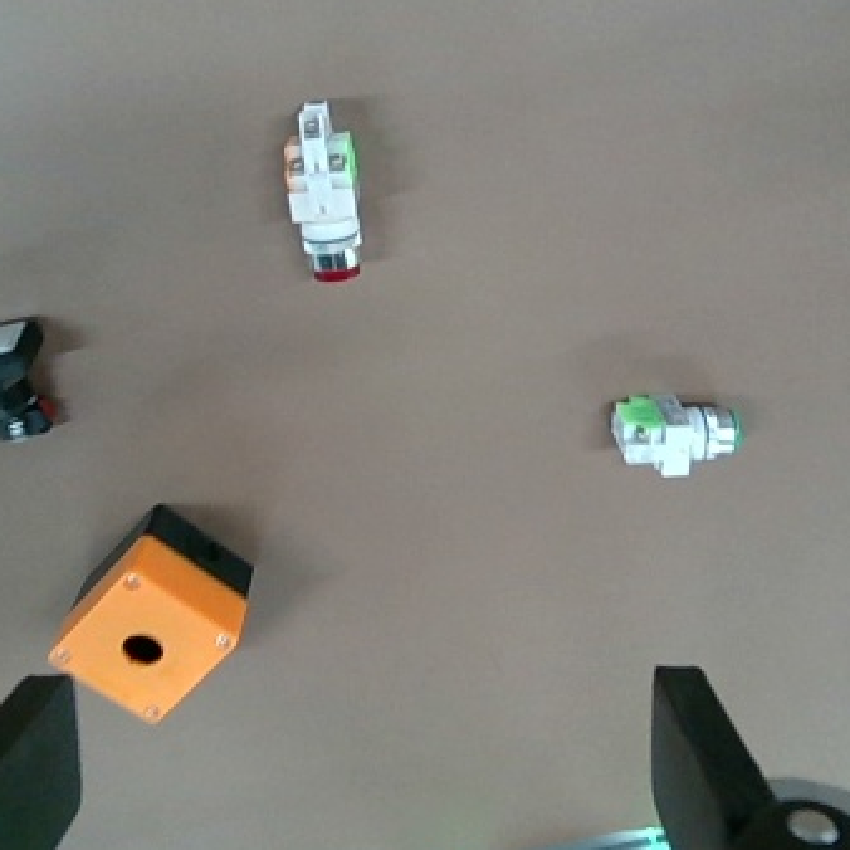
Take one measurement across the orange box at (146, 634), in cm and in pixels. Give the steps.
Physical size ≈ 9.7 cm
Edge pixels: (105, 694), (211, 541)
Apparent size = √((211 - 105)² + (694 - 541)²) = 186 px
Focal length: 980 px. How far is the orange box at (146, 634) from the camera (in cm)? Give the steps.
Depth = focal length · physical size / apparent size = 980 · 9.7 / 186 = 51.1 cm
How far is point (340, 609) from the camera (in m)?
0.585
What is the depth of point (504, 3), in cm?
45.1
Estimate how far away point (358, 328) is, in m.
0.514
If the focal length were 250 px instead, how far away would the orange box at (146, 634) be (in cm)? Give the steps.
Depth = focal length · physical size / apparent size = 250 · 9.7 / 186 = 13.0 cm
